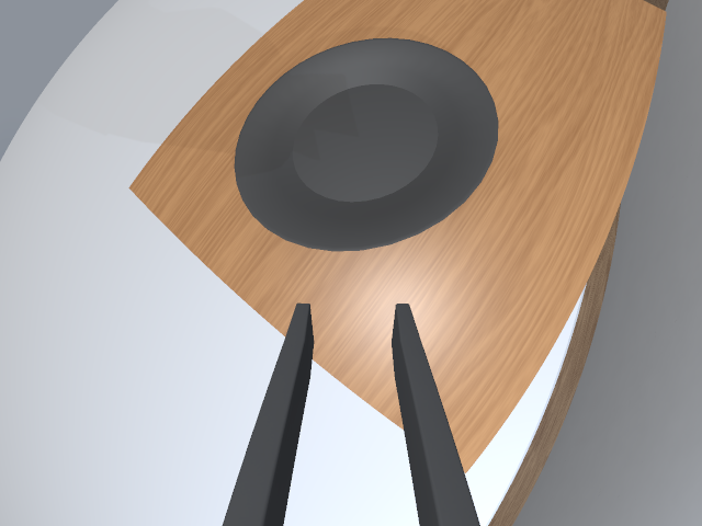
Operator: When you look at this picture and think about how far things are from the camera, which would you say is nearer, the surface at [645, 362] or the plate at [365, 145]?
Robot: plate at [365, 145]
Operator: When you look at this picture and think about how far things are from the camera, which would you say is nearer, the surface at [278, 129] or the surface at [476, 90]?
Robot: surface at [476, 90]
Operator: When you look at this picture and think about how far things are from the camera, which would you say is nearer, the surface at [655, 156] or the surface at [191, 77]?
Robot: surface at [191, 77]
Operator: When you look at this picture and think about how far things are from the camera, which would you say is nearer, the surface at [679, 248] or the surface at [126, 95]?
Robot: surface at [126, 95]
